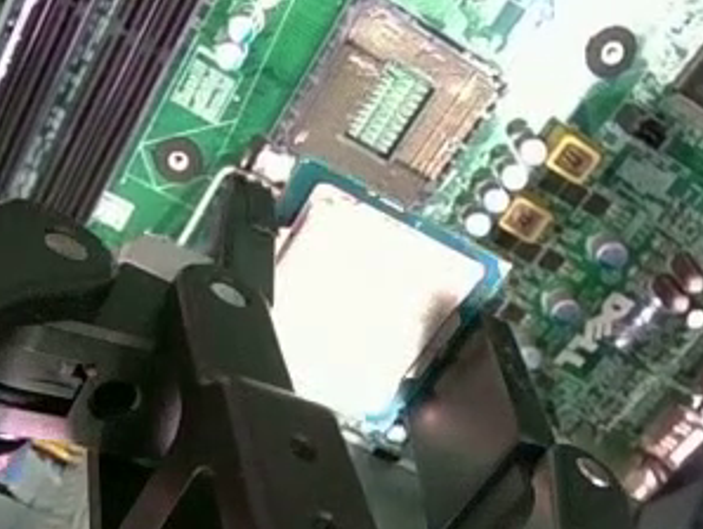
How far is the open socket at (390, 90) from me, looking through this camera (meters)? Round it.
0.23 meters, roughly.
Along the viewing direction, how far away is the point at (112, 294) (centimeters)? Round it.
About 11 centimeters.
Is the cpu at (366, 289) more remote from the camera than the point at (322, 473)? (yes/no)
Yes.
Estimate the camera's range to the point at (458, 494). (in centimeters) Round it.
Somewhere near 13 centimeters.
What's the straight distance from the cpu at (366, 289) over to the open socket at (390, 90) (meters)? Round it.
About 0.09 meters.
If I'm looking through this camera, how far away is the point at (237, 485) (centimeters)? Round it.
Looks like 8 centimeters.
